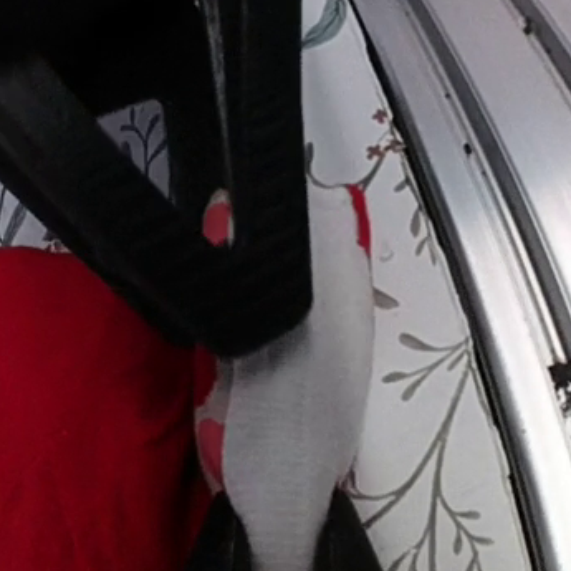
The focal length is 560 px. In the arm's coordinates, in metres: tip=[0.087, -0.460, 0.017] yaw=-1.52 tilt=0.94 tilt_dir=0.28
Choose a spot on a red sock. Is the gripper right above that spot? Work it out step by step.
Red sock: pixel (12, 411)
Spot straight below the gripper: (283, 514)
Gap right in the picture: about -0.073 m
Gap up in the picture: about 0.020 m
Picture right, in the arm's axes = (cos(yaw), sin(yaw)) = (cos(-1.52), sin(-1.52)) = (0.051, -0.999)
Picture up, in the arm's axes = (-sin(yaw), cos(yaw)) = (0.999, 0.051)
Move = gap right * picture right + gap up * picture up = -0.073 * (0.051, -0.999) + 0.020 * (0.999, 0.051) = (0.016, 0.074) m
Target = tip + move = (0.087, -0.460) + (0.016, 0.074) = (0.103, -0.386) m
Length of the move = sqrt(0.016^2 + 0.074^2) = 0.076 m
Lined up (within 0.02 m)? 0.076 >= 0.02, so no
